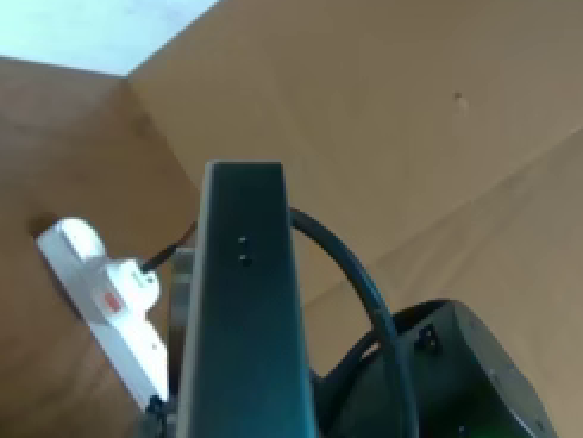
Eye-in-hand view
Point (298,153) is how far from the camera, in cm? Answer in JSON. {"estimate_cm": 104.0}
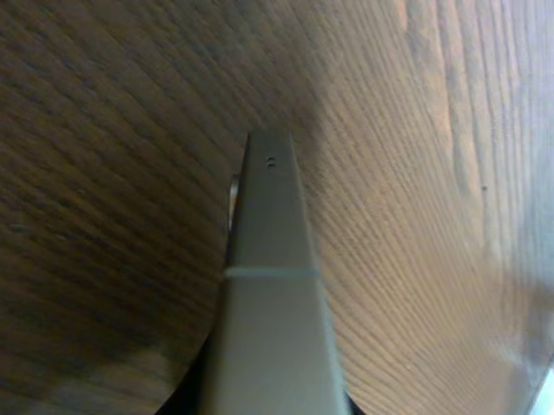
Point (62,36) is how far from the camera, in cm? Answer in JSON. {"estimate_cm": 6.3}
